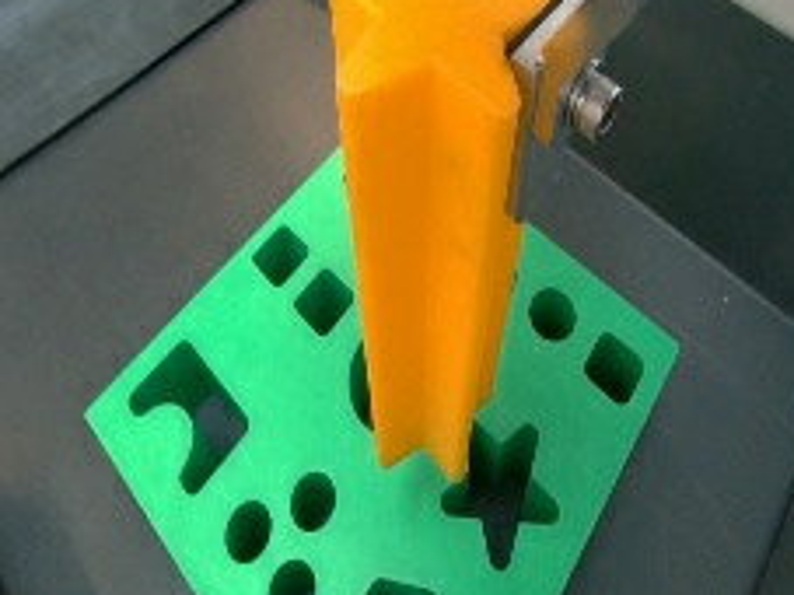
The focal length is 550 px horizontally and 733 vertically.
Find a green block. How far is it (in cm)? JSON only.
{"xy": [243, 512], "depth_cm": 26.8}
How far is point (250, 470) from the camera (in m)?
0.271
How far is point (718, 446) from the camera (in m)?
0.325
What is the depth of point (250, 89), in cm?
47.4
